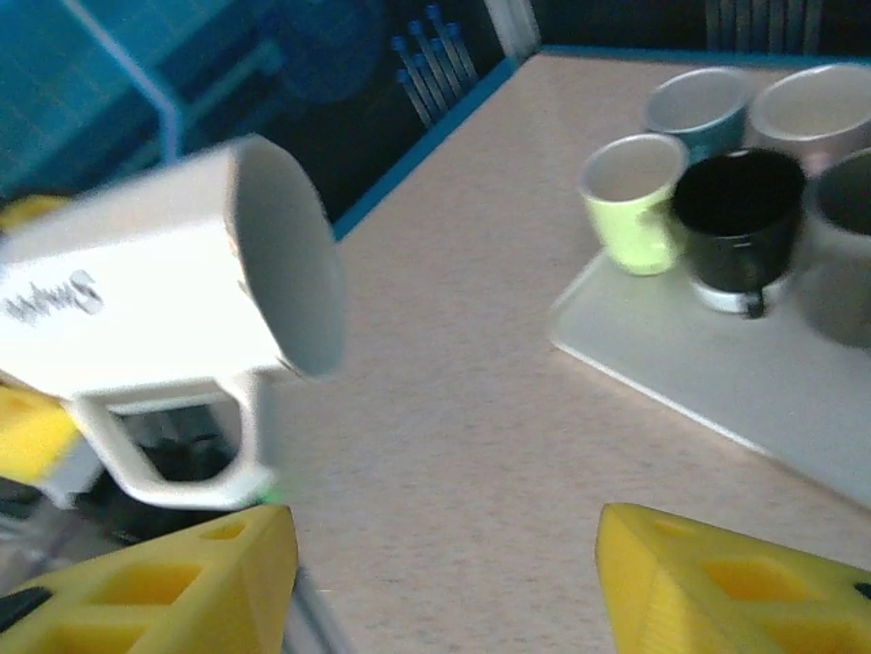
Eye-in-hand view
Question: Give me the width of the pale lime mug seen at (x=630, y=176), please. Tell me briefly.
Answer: roughly 2.5 in

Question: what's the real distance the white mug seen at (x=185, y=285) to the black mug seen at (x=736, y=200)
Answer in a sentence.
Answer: It's about 15.9 in.

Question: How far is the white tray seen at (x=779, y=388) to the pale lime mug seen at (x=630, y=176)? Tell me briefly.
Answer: About 8.1 in apart.

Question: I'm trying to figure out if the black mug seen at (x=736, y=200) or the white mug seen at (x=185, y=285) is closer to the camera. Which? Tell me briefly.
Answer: The white mug, I think.

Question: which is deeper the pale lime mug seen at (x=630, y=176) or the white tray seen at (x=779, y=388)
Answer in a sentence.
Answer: My answer is the pale lime mug.

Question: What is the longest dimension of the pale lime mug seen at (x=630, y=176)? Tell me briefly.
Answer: Maybe 4.5 in.

